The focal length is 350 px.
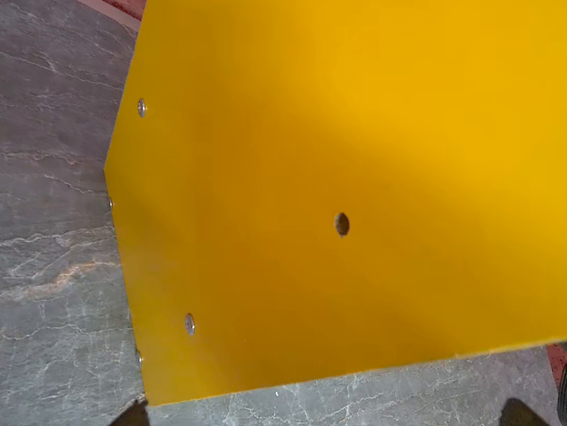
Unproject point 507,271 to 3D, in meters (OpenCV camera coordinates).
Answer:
(0.040, 0.010, 0.059)

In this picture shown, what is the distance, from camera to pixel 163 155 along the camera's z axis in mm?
208

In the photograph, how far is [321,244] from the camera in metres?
0.10

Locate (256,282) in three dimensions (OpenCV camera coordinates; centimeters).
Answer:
(-0.9, 2.4, 13.3)

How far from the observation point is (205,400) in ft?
1.03

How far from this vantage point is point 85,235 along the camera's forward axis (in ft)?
1.05

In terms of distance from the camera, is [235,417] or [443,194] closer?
[443,194]

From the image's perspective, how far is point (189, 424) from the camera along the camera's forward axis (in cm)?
30.1

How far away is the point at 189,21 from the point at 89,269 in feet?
0.74

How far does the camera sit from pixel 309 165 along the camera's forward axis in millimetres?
103

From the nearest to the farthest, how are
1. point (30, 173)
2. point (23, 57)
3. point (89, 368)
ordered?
point (89, 368) < point (30, 173) < point (23, 57)

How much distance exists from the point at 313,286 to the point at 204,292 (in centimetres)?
8.6

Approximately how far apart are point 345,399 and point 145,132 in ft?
1.05

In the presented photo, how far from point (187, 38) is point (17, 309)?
0.23m

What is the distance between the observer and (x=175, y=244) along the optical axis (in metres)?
0.20

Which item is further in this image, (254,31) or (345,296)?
(254,31)

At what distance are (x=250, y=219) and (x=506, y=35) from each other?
3.80 inches

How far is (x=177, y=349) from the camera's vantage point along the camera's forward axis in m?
0.22

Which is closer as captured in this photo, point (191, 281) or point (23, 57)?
point (191, 281)

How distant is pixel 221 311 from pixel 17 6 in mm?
380

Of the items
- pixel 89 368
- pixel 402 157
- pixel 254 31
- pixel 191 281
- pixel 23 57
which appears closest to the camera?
pixel 402 157

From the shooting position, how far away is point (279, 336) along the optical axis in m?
0.12

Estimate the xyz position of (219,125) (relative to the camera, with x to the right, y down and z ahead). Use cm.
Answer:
(-2.5, -3.3, 14.9)
